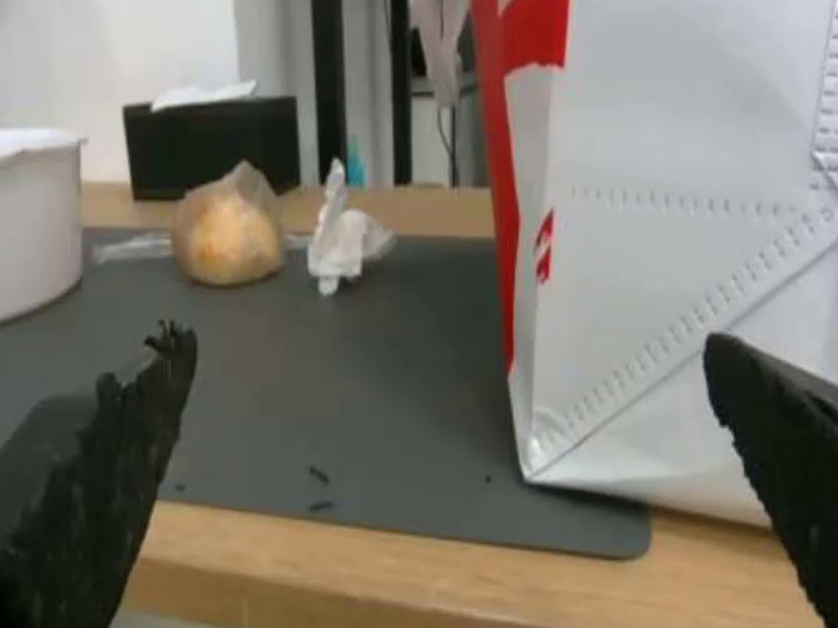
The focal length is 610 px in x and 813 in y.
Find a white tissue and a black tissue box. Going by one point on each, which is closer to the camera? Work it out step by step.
White tissue: pixel (348, 238), depth ≈ 50.1 cm
Black tissue box: pixel (185, 147), depth ≈ 82.2 cm
Comparison: 50.1 < 82.2
Answer: white tissue
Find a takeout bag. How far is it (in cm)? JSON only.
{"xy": [745, 90], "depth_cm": 20.4}
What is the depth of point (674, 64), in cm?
21.3
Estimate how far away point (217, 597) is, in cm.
23.6
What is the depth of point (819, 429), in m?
0.091
